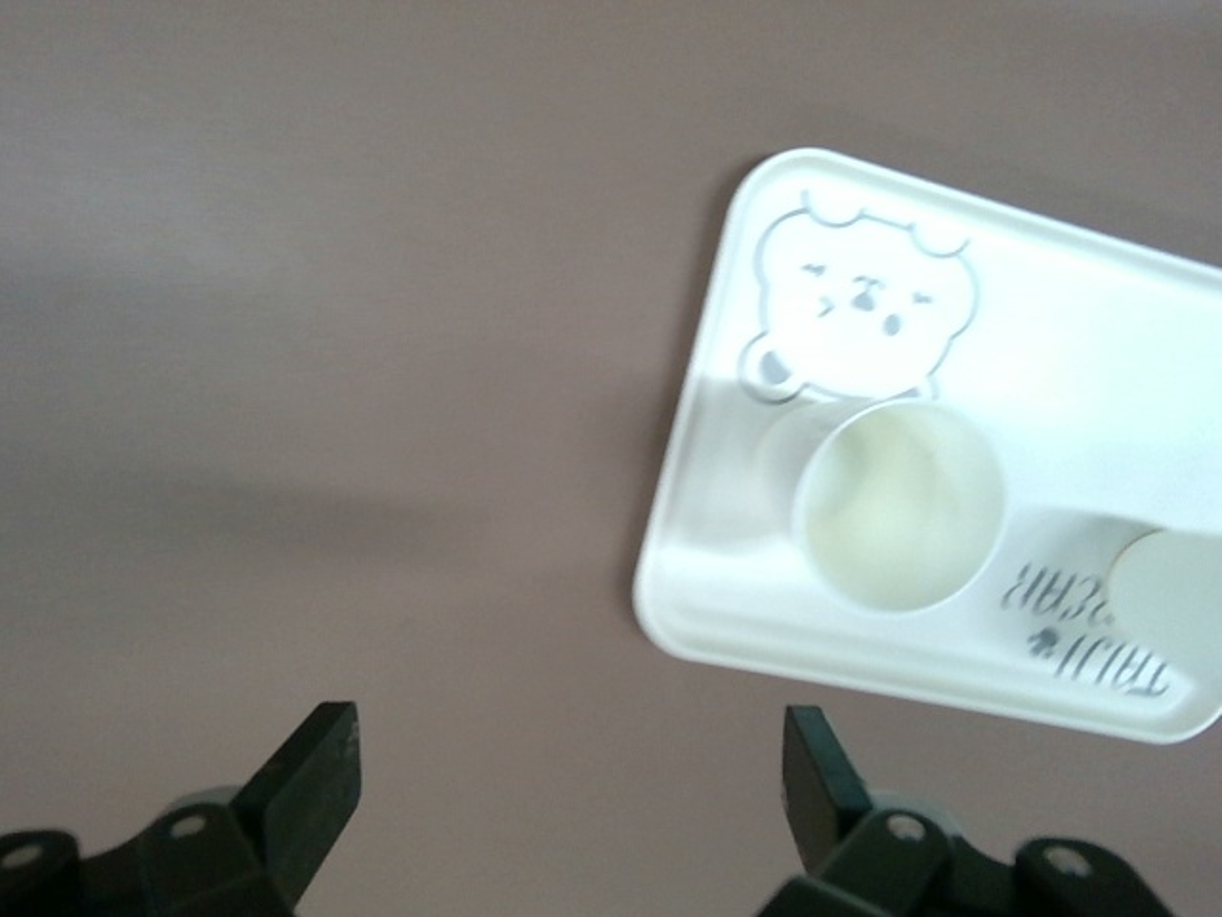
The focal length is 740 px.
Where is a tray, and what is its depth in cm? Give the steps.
Location: (1070, 363)
Edge pixels: (918, 699), (1006, 207)
Apparent span = √((1006 − 918)² + (699 − 207)²) = 500 px
Actual span ≈ 22.5 cm
Distance from the camera = focal length × actual span ÷ apparent span = 740 × 22.5 ÷ 500 = 33.3 cm
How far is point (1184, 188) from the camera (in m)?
0.328
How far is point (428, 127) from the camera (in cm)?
29.1
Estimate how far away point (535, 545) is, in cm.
32.4
